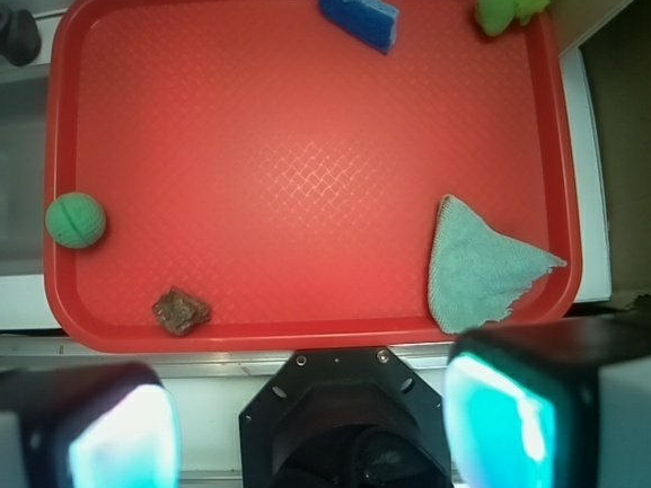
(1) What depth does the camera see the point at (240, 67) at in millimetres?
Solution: 291
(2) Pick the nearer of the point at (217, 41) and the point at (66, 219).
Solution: point at (66, 219)
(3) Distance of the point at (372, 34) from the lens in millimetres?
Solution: 288
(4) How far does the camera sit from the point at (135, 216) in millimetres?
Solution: 279
